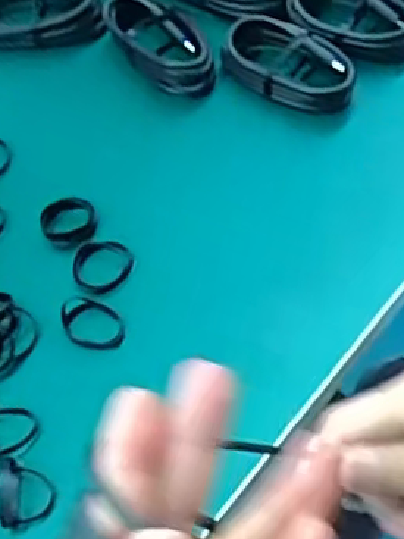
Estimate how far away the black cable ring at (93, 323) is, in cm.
39.8
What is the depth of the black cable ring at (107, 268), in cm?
41.3
